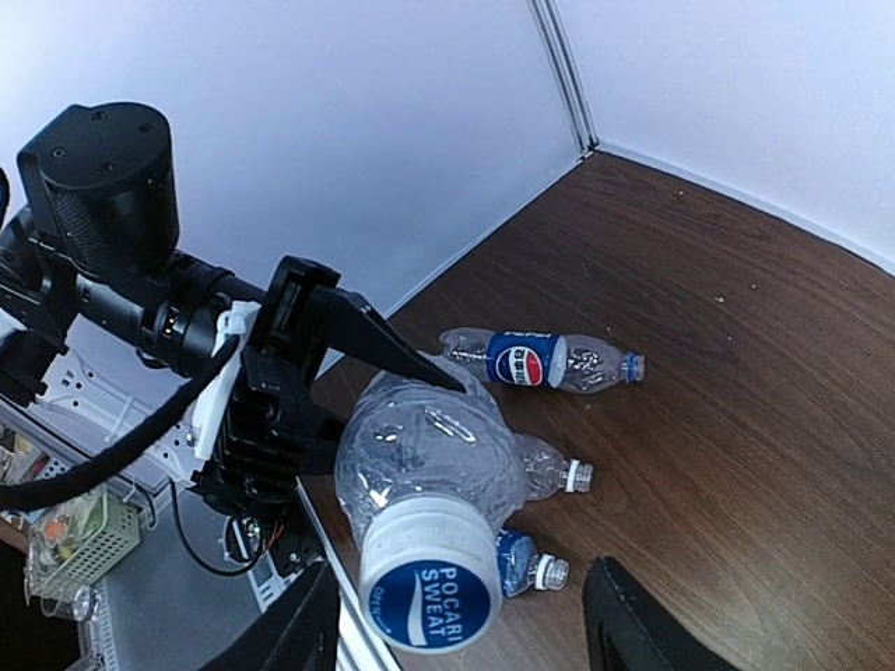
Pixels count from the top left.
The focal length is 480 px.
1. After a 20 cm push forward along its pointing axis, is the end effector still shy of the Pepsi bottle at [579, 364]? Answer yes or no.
yes
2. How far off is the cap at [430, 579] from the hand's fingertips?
about 1.0 cm
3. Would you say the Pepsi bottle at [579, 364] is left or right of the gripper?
right
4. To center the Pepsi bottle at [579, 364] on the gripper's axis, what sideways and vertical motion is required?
12.7 cm right; 13.5 cm down
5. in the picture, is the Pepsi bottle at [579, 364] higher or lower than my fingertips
higher
